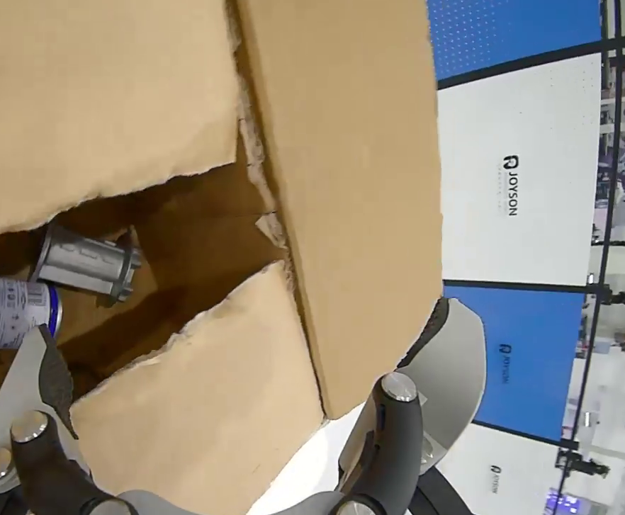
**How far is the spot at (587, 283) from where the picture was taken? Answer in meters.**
2.587 m

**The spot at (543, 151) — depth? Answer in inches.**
96.2 in

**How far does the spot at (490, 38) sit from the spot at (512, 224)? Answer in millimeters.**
1184 mm

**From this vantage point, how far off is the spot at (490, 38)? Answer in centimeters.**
237.1 cm

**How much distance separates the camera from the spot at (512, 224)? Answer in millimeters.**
2678 mm

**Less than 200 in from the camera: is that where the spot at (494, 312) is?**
Yes

